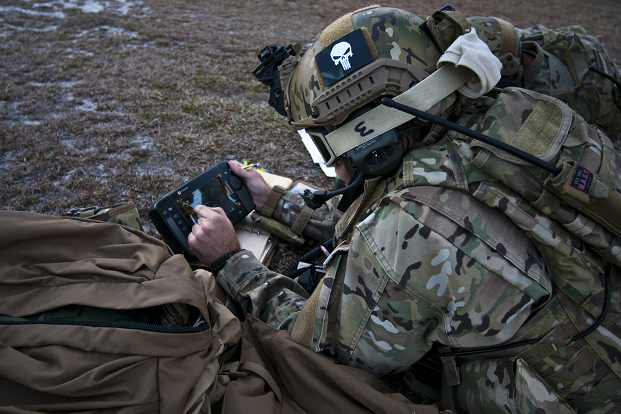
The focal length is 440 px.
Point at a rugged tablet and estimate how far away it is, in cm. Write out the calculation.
Pixel: (197, 193)
Edges: (157, 229), (240, 181)
Apparent span = √((240 - 157)² + (229 - 181)²) = 96 px
Physical span ≈ 19.4 cm
Distance from the camera = focal length · physical span / apparent span = 440 · 19.4 / 96 = 88.9 cm
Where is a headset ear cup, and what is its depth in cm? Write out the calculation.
Pixel: (378, 154)
Edges: (352, 165), (402, 144)
Apparent span = √((402 - 352)² + (165 - 144)²) = 54 px
Physical span ≈ 7.5 cm
Distance from the camera = focal length · physical span / apparent span = 440 · 7.5 / 54 = 61.1 cm
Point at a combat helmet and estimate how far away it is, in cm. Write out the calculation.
Pixel: (368, 78)
Edges: (290, 121), (474, 33)
Apparent span = √((474 - 290)² + (121 - 33)²) = 204 px
Physical span ≈ 28.5 cm
Distance from the camera = focal length · physical span / apparent span = 440 · 28.5 / 204 = 61.5 cm
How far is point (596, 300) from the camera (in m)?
0.55
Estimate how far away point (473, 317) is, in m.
0.56
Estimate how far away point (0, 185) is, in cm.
109.0
